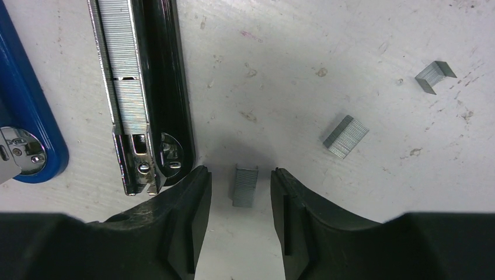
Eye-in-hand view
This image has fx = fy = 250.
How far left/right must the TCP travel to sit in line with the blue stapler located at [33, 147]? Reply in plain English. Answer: Measured sideways from the fingers, the position of the blue stapler located at [33, 147] is 4.3 in to the left.
